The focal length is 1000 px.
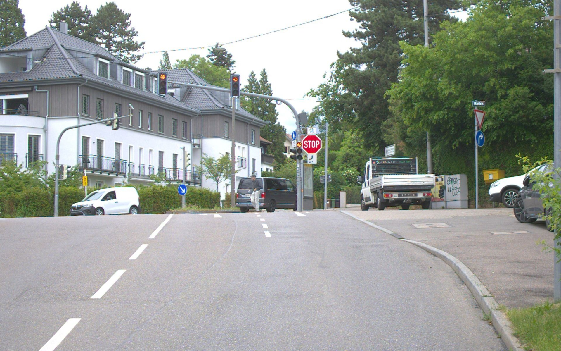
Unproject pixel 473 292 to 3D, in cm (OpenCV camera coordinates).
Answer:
(239, 147, 1227)

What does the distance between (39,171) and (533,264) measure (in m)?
59.5

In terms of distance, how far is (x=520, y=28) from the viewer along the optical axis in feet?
121

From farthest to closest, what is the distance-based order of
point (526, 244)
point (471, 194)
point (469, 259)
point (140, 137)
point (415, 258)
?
point (140, 137) → point (471, 194) → point (526, 244) → point (415, 258) → point (469, 259)

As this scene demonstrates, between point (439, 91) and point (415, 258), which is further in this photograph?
point (439, 91)

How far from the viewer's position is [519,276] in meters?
13.0

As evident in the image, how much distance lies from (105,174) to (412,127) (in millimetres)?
33093

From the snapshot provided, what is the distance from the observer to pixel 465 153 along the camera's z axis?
41731 mm

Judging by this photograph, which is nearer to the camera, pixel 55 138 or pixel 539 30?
pixel 539 30

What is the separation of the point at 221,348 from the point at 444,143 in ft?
118

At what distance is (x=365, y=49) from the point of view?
201ft

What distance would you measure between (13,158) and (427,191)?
35.6 m

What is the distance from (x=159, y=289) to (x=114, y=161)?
63.2 meters

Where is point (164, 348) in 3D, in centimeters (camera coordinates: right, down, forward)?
(-96, 148, 846)

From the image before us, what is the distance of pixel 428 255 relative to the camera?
17.2m

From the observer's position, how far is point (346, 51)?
179 ft

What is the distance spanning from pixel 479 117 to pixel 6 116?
135 ft

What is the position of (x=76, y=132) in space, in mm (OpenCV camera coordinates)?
(-14343, -2761, 70956)

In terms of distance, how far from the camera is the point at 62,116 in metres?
71.4

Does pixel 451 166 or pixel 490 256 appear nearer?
pixel 490 256

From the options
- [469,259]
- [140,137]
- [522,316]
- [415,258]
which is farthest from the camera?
[140,137]

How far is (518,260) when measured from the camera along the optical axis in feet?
49.7

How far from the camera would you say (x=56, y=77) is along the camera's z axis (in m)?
71.1
